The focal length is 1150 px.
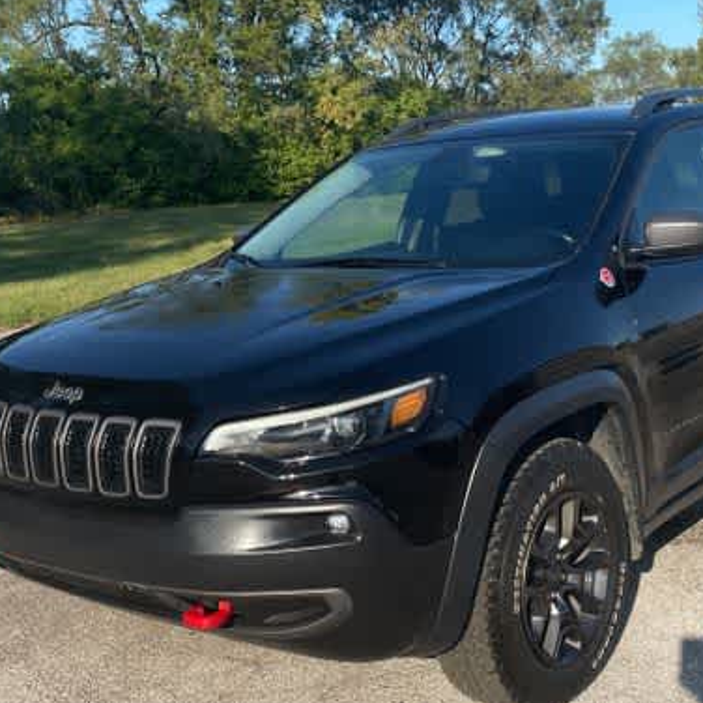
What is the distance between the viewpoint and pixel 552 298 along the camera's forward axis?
3.46 meters

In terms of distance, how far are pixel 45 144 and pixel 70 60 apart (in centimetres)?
526

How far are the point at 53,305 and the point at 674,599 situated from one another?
1007 centimetres

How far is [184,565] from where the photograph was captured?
2930mm

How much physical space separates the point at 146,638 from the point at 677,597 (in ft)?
6.30

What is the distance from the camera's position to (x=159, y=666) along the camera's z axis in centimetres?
385

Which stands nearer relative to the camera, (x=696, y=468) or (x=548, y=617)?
(x=548, y=617)

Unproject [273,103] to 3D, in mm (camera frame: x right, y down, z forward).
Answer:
(-2595, -8340, 39380)

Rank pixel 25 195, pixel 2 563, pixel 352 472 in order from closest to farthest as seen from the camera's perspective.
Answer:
pixel 352 472 < pixel 2 563 < pixel 25 195

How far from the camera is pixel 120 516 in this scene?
307 centimetres

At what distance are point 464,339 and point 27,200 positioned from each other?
103 ft

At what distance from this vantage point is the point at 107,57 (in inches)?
1534

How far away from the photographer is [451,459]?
2.97 metres

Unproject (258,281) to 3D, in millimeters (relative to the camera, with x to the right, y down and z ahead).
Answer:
(-331, -251, 4180)

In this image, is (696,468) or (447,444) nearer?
(447,444)

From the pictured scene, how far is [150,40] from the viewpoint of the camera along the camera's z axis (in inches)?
1547

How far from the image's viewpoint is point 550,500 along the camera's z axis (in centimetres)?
325

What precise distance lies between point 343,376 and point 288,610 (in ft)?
2.01

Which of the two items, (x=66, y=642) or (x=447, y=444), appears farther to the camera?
(x=66, y=642)

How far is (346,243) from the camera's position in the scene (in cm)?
448

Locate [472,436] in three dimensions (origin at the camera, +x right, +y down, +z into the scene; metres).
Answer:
(0.32, 0.22, 3.02)

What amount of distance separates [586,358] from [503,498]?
569 mm

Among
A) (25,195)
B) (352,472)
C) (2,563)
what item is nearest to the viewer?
(352,472)
